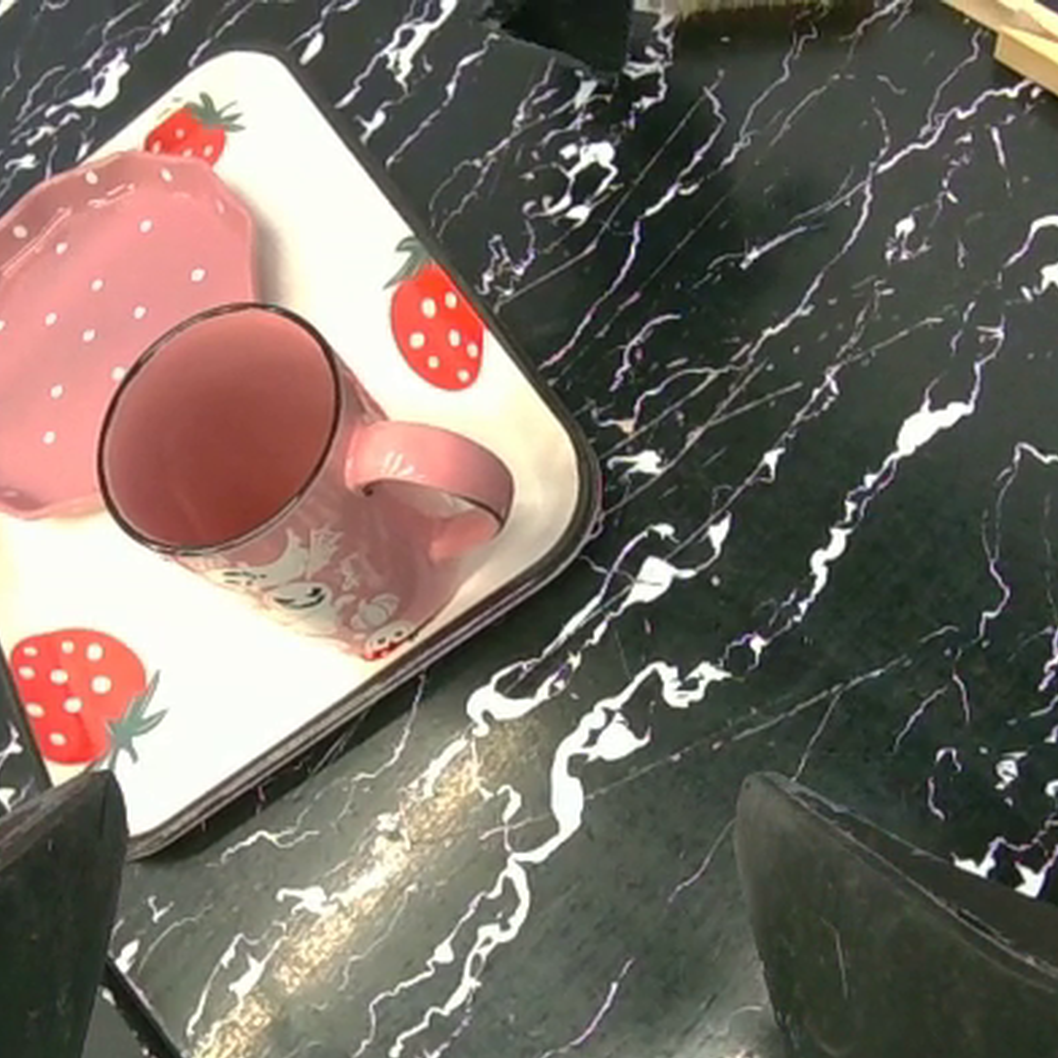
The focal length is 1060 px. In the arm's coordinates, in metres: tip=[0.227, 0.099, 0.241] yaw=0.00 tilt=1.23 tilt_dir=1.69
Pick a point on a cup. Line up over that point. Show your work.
Cup: at (252, 460)
Where the gripper would land: (660, 933)
Error right in the image: about -0.120 m
Error up in the image: about 0.162 m
Image right, in the arm's axes = (cos(yaw), sin(yaw)) = (cos(0.00), sin(0.00)) = (1.000, 0.000)
Image up, in the arm's axes = (-sin(yaw), cos(yaw)) = (0.000, 1.000)
Move = error right * image right + error up * image up = -0.120 * (1.000, 0.000) + 0.162 * (0.000, 1.000) = (-0.120, 0.162) m
Target = tip + move = (0.227, 0.099) + (-0.120, 0.162) = (0.107, 0.261) m
Distance to move = sqrt((-0.120)^2 + 0.162^2) = 0.202 m
Already lined up (within 0.02 m)? 0.202 >= 0.02, so no
